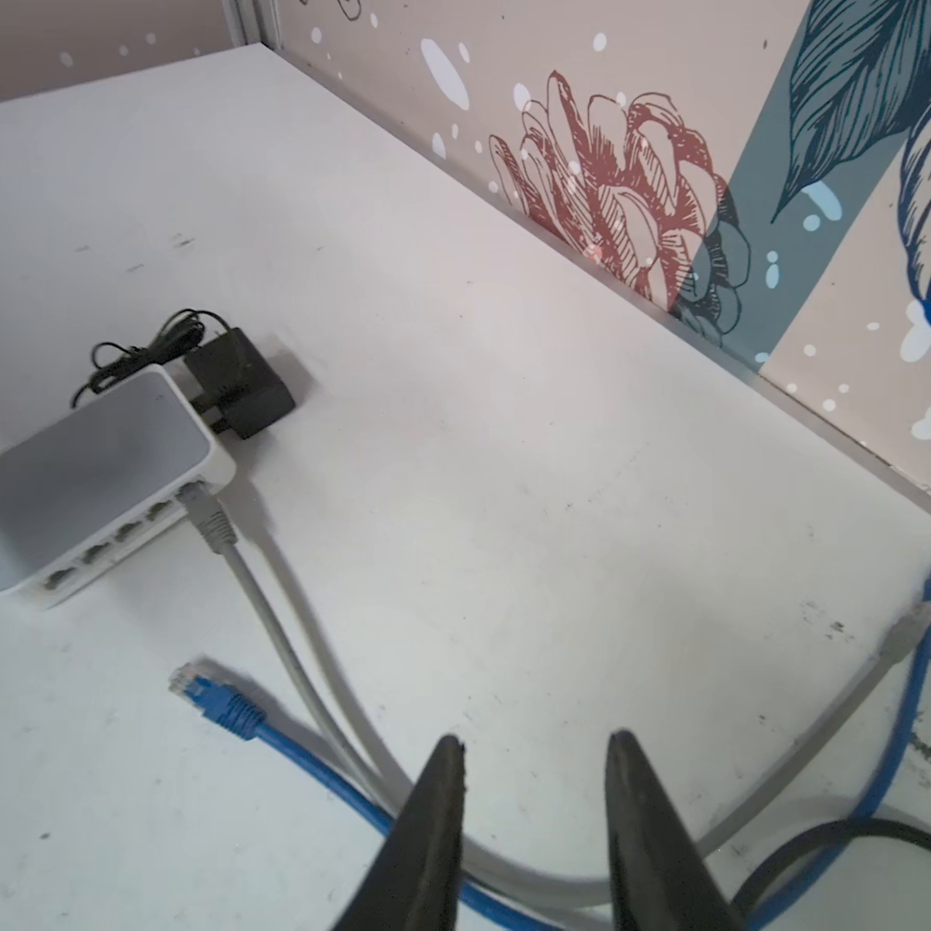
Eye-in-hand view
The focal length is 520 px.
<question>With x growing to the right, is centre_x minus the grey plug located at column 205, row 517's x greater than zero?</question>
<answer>yes</answer>
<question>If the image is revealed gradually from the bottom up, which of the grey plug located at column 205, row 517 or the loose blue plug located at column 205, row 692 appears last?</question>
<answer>the grey plug</answer>
